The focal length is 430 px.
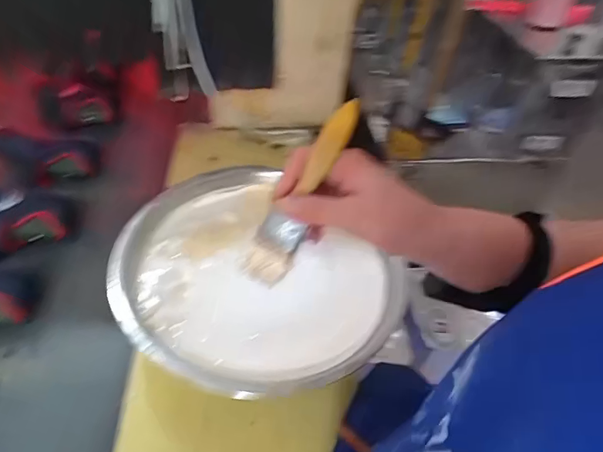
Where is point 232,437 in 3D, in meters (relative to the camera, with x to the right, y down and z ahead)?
(-0.071, 0.217, 0.432)

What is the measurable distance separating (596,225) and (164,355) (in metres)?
0.404

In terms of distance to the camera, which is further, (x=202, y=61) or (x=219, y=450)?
(x=202, y=61)

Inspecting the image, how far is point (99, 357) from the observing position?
21.50 inches

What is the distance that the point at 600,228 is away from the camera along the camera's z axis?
38.9 centimetres

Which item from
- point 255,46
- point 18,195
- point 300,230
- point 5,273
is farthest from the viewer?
point 255,46

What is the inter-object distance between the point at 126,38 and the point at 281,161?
0.466 meters

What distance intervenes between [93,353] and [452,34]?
0.954 meters

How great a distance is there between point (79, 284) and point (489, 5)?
102.4 centimetres

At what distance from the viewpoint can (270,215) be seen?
334 millimetres

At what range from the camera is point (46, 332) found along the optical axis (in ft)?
1.799

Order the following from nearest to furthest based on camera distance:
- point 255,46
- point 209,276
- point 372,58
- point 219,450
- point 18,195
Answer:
point 219,450 < point 209,276 < point 18,195 < point 255,46 < point 372,58

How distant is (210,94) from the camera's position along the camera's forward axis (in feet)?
2.661

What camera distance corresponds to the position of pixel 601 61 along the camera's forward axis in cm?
78.8

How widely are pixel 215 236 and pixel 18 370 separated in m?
0.299

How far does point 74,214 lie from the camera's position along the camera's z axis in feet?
2.318

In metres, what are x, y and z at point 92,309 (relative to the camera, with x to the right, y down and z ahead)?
(-0.303, 0.120, 0.592)

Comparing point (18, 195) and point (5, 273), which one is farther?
point (18, 195)

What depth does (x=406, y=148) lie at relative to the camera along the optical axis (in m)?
0.922

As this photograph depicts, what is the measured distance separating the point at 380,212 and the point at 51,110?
2.908 feet

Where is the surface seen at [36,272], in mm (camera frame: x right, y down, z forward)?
(-388, 68, 590)

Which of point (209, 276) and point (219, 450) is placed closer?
point (219, 450)

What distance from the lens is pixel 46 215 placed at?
2.132 ft
